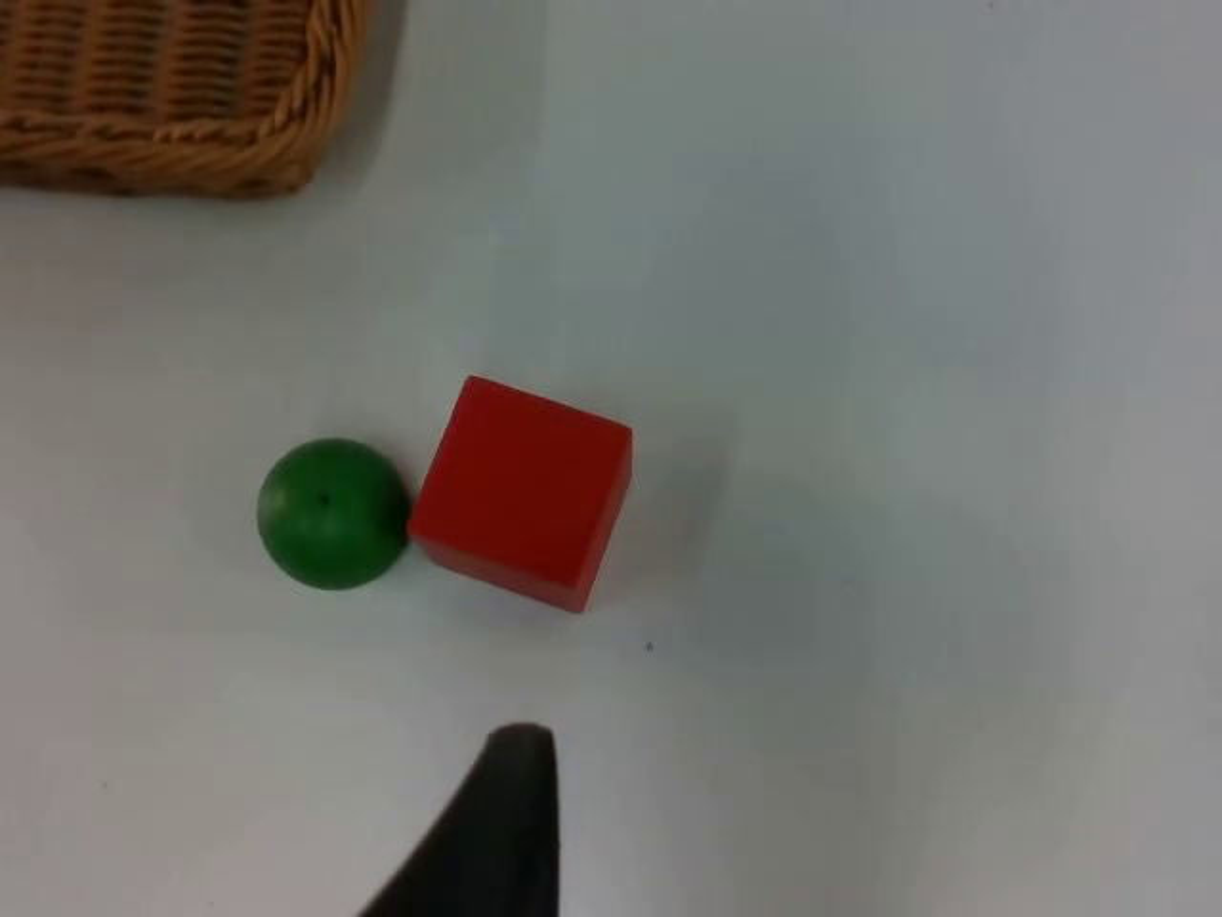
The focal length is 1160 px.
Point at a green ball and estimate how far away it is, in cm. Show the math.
Position in the image: (335, 512)
Endpoints: (333, 438), (333, 589)
Apparent size = 589 - 438 = 151 px
Physical size ~ 4.4 cm
Distance from the camera = focal length * physical size / apparent size = 1160 * 4.4 / 151 = 33.8 cm
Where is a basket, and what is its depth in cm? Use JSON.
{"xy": [174, 98], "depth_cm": 39.4}
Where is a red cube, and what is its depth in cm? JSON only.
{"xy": [520, 490], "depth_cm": 32.0}
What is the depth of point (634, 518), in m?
0.369
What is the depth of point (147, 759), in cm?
34.9
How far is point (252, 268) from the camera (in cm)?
39.2
